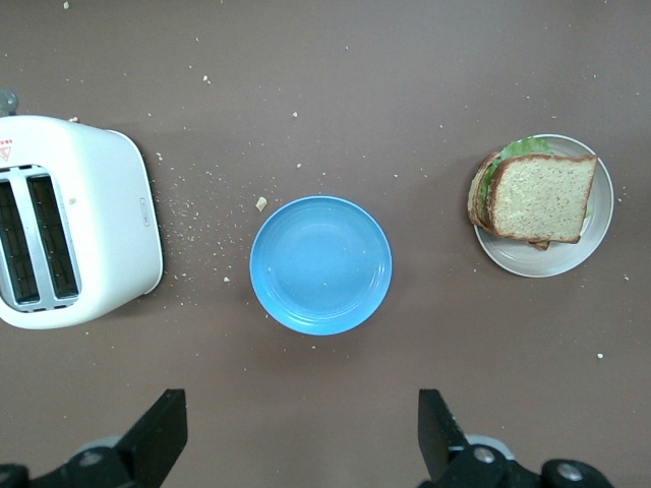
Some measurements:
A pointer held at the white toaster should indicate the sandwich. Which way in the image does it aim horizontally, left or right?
Right

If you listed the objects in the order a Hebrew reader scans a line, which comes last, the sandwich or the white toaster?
The white toaster

